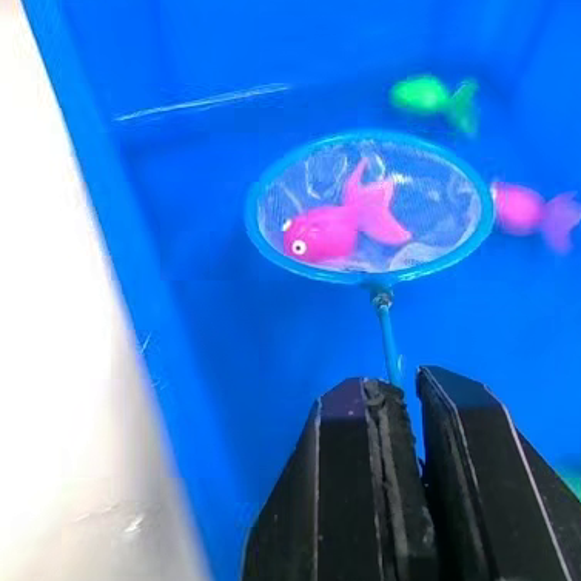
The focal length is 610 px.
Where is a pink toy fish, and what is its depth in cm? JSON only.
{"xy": [321, 235], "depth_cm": 18.5}
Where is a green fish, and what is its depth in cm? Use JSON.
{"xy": [421, 96], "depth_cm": 25.6}
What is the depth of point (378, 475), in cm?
6.6
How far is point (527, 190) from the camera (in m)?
0.239
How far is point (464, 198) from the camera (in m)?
0.193
